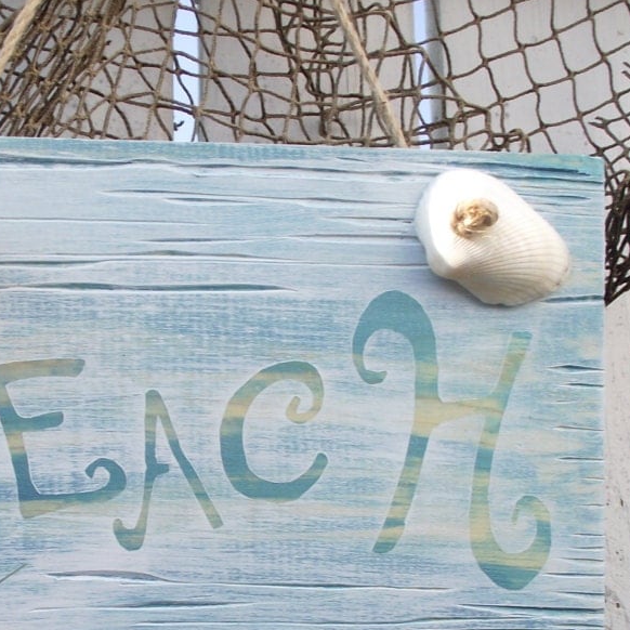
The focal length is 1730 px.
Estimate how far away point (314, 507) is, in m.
0.826
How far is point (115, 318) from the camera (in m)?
0.815
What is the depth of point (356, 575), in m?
0.827
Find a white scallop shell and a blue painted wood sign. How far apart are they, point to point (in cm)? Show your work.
White scallop shell: at (489, 238), depth: about 81.3 cm
Blue painted wood sign: at (176, 428), depth: about 81.6 cm
Difference across the image: about 17.2 cm
Depth difference = 81.6 - 81.3 = 0.3 cm
Total distance = sqrt(difference across the image^2 + depth difference^2) = sqrt(17.2^2 + 0.3^2) = 17.2 cm
